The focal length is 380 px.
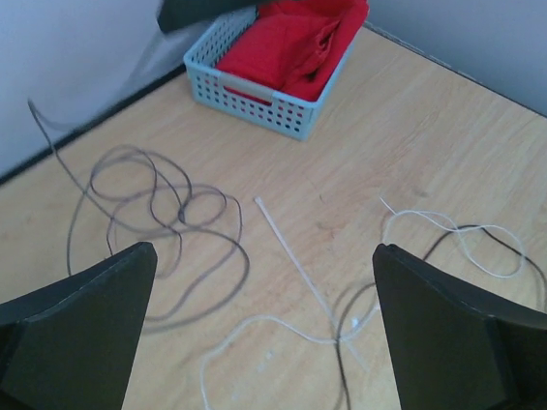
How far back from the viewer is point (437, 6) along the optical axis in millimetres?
729

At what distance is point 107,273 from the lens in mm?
106

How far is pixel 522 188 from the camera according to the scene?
57.3 centimetres

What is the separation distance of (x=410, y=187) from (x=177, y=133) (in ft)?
1.149

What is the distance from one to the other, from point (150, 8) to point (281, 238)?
1.293 feet

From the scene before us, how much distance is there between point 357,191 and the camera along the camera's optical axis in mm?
538

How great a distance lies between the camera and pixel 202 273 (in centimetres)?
44.7

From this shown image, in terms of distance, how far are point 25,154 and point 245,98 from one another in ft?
1.067

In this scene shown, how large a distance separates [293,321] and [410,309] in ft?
1.089

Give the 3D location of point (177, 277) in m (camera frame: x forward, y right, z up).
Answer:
(0.440, -0.113, -0.085)

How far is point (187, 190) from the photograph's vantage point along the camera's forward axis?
0.510 metres

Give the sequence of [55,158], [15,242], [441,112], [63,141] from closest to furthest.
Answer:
[15,242] < [55,158] < [63,141] < [441,112]

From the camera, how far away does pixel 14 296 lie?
0.407m

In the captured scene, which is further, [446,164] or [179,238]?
[446,164]

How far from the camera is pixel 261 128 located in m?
0.589

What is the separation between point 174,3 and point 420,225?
0.420 m

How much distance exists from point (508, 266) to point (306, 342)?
29.0cm

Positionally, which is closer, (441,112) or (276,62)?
(276,62)

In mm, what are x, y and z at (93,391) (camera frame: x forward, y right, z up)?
(94, -46, -48)

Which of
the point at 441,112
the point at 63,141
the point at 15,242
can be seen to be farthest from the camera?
the point at 441,112

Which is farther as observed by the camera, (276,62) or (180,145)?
(276,62)

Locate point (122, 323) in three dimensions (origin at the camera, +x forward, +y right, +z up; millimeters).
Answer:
(113, -46, -36)

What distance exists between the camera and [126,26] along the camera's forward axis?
54.3 cm
